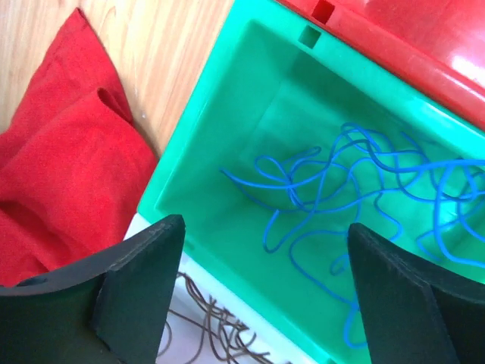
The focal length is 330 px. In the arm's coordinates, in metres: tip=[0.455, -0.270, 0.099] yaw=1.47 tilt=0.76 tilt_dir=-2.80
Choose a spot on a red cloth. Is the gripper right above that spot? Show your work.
Red cloth: at (42, 187)
Where the gripper would land: (308, 194)
Error right in the image ≈ -0.209 m
Error up in the image ≈ -0.008 m, ignoring height (the point only appears above the landing spot because of the viewpoint)
Image right, in the arm's axes = (cos(yaw), sin(yaw)) = (cos(1.47), sin(1.47)) = (0.101, 0.995)
Image up, in the arm's axes = (-sin(yaw), cos(yaw)) = (-0.995, 0.101)
Move = error right × image right + error up × image up = -0.209 × (0.101, 0.995) + (-0.008) × (-0.995, 0.101) = (-0.013, -0.209) m
Goal = tip + move = (0.455, -0.270) + (-0.013, -0.209) = (0.442, -0.479) m
Length of the move = √((-0.013)² + (-0.209)²) = 0.209 m
Lined up (within 0.02 m)? 0.209 ≥ 0.02, so no
